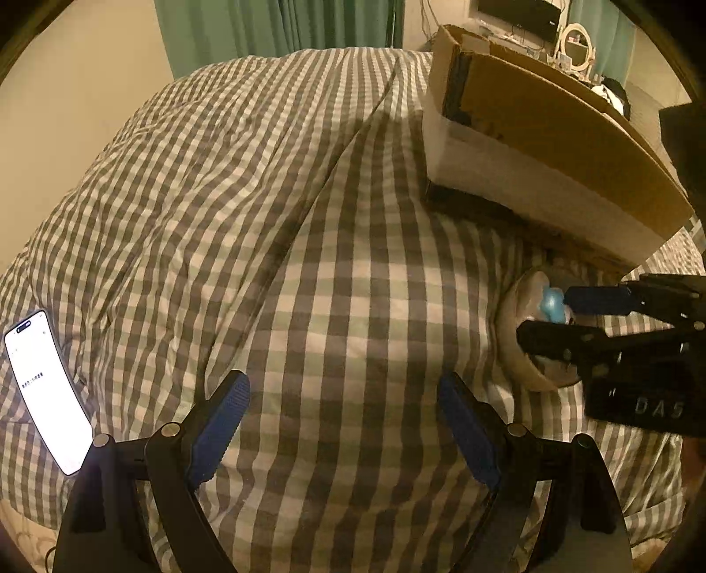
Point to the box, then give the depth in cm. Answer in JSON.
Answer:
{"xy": [552, 145], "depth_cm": 9.7}

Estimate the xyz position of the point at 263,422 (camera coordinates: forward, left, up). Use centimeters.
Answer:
(12.2, 4.4, -6.3)

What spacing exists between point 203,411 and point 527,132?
0.624ft

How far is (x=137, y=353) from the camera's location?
5.64 inches

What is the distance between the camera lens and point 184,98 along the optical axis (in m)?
0.292

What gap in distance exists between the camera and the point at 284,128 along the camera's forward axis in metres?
0.246

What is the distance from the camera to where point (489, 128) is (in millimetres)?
106

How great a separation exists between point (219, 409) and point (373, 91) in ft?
1.291

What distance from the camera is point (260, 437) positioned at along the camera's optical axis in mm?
119

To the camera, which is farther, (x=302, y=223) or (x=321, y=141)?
(x=321, y=141)

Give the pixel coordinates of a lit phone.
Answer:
(48, 392)

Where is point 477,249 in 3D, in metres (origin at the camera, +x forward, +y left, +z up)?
(0.158, -0.081, 0.031)

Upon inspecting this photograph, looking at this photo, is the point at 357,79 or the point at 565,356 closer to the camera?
the point at 565,356

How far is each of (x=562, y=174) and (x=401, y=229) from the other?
0.110 metres

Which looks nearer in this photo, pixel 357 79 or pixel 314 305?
pixel 314 305

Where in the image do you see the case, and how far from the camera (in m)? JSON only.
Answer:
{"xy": [511, 340], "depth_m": 0.132}

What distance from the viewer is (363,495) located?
107 millimetres

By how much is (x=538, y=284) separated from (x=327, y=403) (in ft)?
0.481

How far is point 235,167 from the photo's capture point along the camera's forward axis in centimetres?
21.6

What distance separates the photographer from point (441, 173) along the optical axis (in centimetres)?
14.4
